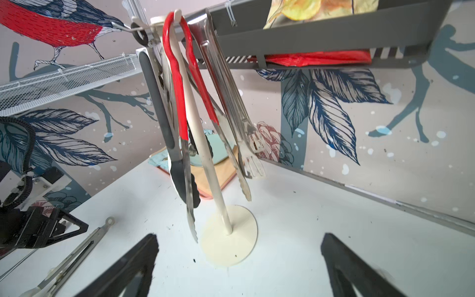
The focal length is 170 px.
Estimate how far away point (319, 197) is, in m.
0.441
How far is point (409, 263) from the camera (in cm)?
30.5
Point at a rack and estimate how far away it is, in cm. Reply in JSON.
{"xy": [45, 93], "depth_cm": 48.5}
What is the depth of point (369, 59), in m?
0.199
